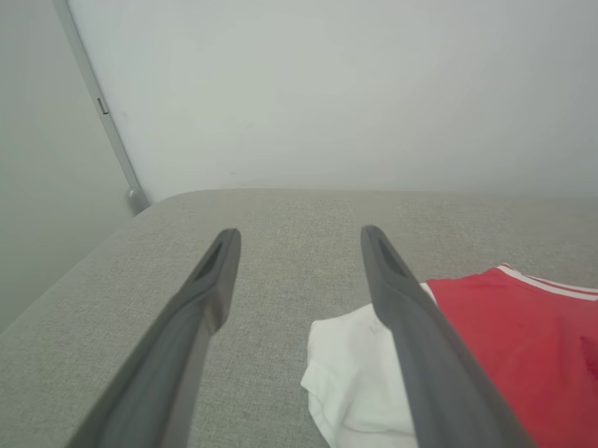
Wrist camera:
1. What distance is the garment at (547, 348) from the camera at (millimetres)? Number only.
172
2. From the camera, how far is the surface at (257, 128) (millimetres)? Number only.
649
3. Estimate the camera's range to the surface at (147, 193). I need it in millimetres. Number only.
833
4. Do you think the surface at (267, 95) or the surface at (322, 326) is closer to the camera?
surface at (322, 326)
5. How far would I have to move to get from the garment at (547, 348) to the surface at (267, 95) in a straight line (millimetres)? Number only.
586
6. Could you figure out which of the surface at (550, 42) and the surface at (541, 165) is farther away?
surface at (541, 165)
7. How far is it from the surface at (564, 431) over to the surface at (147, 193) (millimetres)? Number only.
899
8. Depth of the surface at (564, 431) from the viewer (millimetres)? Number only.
145
